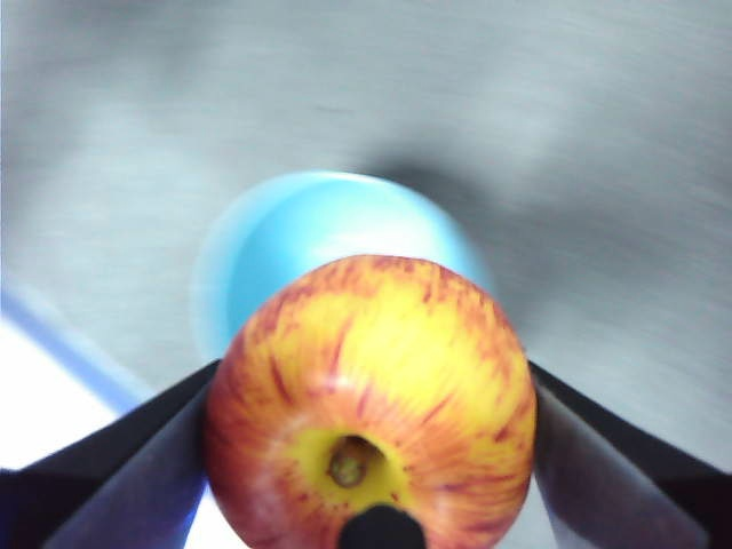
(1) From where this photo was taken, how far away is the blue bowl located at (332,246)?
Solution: Around 10.6 inches
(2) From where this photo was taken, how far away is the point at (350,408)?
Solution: Around 3.5 inches
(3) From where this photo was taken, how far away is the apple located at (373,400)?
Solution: Around 3.5 inches
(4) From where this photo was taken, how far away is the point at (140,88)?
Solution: Around 11.9 inches
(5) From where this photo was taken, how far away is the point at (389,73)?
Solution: Around 10.3 inches
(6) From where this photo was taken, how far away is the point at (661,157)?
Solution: Around 9.0 inches
